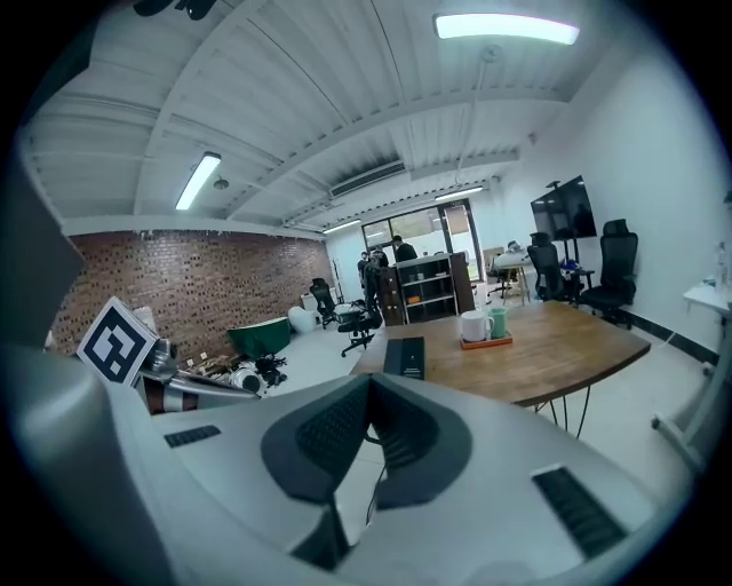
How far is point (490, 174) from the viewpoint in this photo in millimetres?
2961

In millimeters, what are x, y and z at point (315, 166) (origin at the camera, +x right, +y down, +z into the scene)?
(-789, -1835, 2183)

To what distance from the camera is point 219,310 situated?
2.261 metres

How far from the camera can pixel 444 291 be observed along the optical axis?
2387 mm

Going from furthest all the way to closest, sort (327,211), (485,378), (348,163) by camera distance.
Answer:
(327,211)
(348,163)
(485,378)

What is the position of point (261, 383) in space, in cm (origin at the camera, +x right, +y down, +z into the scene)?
(-102.9, 90.5, 138.7)

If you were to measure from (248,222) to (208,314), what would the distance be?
6.317ft

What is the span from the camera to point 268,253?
3.318 meters

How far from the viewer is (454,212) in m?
3.935

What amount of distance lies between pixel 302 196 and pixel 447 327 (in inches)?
129.57

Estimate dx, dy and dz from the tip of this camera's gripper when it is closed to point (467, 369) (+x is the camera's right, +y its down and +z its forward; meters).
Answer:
(0.271, 0.158, 0.294)

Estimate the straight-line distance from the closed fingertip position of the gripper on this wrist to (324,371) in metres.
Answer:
1.954

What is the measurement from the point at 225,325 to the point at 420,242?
4546mm

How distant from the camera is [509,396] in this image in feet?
0.861

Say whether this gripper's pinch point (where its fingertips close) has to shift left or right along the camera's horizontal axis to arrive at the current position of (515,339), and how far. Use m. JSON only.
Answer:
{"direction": "right", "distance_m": 0.482}

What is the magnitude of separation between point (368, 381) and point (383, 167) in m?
2.934

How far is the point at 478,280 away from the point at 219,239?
5.651 m

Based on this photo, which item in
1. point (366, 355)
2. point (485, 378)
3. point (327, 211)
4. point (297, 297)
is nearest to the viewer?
point (485, 378)

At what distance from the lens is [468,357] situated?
0.448 m

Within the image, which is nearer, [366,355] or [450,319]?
[366,355]

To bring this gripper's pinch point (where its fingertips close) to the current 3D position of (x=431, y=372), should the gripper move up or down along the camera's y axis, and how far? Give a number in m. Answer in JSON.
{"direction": "down", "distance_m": 0.173}

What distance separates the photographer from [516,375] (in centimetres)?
30.7

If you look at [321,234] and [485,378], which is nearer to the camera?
[485,378]

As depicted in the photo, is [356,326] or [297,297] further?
[297,297]

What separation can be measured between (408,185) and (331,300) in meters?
2.972

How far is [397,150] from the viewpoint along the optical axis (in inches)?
83.17

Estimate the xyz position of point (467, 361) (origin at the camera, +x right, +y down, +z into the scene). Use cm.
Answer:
(28.3, 20.3, 43.5)
